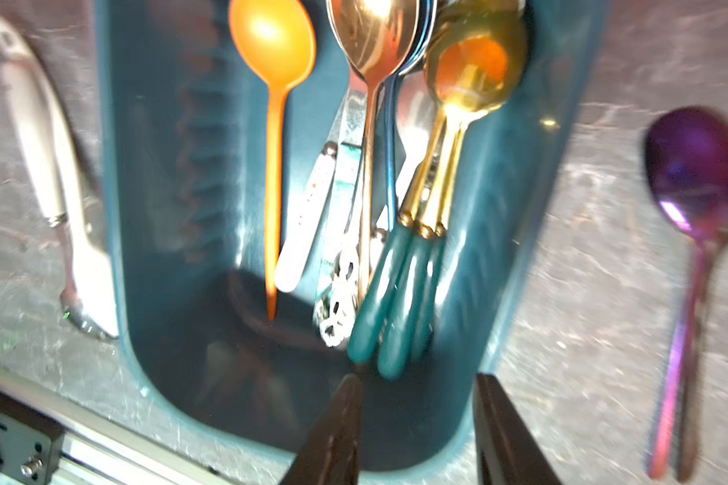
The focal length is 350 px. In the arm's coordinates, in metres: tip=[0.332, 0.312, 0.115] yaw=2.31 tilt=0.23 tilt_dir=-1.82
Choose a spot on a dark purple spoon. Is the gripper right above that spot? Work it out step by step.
Dark purple spoon: pixel (697, 155)
Going straight down, the gripper lands at: (438, 263)
Offset right in the image ≈ 0.117 m
Offset up in the image ≈ 0.051 m
Image right, in the arm's axes = (cos(yaw), sin(yaw)) = (cos(2.31), sin(2.31)) = (-0.674, 0.739)
Image up, in the arm's axes = (-sin(yaw), cos(yaw)) = (-0.739, -0.674)
Move = offset right · image right + offset up · image up = 0.117 · (-0.674, 0.739) + 0.051 · (-0.739, -0.674) = (-0.117, 0.052) m
Target = tip + move = (0.332, 0.312) + (-0.117, 0.052) = (0.215, 0.364) m
Distance to move = √((-0.117)² + 0.052²) = 0.128 m
Lined up (within 0.02 m)? 0.128 ≥ 0.02, so no
